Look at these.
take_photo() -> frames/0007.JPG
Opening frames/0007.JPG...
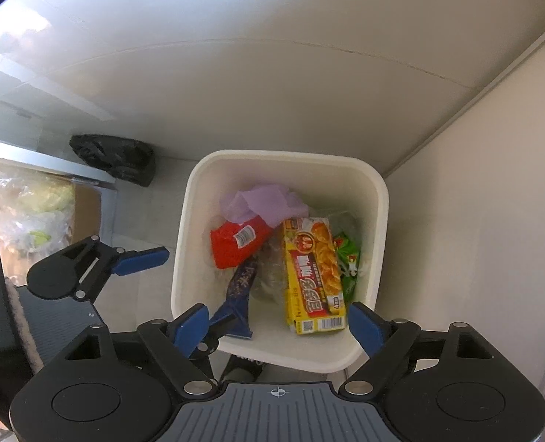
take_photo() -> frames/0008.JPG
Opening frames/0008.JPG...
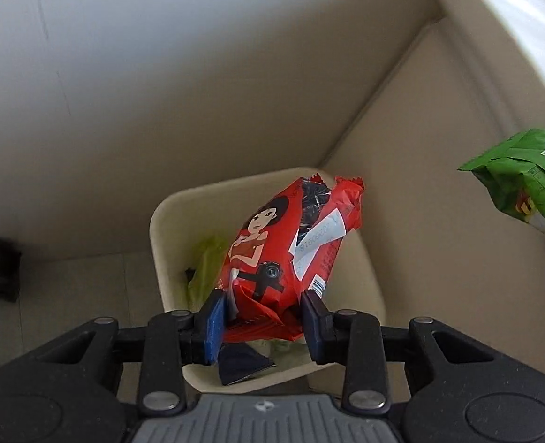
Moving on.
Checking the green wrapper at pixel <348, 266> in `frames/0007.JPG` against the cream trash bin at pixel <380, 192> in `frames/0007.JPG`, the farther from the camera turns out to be the green wrapper.
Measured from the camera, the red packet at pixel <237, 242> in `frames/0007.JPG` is 14 inches away.
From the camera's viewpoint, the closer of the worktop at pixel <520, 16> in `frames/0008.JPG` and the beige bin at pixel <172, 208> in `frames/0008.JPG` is the worktop.
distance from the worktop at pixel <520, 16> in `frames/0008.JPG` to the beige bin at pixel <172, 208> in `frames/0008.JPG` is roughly 16 inches
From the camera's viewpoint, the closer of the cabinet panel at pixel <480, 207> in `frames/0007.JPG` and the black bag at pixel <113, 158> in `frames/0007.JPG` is the cabinet panel.
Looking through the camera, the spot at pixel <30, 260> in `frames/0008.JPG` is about 24 inches away.
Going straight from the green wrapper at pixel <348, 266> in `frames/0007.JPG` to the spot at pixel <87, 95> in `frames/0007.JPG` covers 18 inches.
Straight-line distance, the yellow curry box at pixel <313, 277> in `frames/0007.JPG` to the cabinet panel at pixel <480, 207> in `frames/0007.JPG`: 9 inches.
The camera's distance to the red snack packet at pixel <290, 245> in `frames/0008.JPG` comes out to 6 inches.
